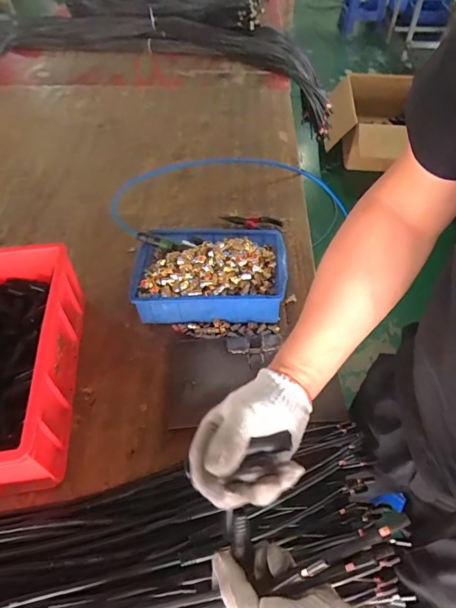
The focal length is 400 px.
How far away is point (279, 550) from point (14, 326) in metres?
0.592

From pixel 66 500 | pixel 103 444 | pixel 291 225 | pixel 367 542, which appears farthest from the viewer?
pixel 291 225

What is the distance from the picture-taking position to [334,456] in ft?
1.913

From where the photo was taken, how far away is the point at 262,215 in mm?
1026

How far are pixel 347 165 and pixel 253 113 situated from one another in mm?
1223

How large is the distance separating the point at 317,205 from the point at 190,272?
145.4 centimetres

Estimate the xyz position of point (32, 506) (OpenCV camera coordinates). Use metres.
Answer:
(-0.287, 0.296, 0.580)

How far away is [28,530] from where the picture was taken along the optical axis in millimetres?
544

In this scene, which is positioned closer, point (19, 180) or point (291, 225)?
point (291, 225)

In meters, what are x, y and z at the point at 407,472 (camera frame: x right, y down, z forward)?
(0.250, 0.235, 0.553)

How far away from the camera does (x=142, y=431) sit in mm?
669

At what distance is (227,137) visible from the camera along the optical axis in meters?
1.359

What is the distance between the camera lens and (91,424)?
0.667 m

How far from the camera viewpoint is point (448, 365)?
33.0 cm

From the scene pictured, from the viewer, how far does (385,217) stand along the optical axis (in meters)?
0.408

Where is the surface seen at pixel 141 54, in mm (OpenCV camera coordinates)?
(-388, -1120, 1778)

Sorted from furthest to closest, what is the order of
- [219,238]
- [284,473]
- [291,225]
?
1. [291,225]
2. [219,238]
3. [284,473]

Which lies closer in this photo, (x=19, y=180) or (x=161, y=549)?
(x=161, y=549)

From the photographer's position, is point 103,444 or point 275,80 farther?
point 275,80

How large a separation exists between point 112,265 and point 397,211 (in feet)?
2.230

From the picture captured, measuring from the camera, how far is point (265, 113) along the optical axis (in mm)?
1470

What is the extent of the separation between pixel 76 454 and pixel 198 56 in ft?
5.611

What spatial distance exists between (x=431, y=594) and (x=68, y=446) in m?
0.596
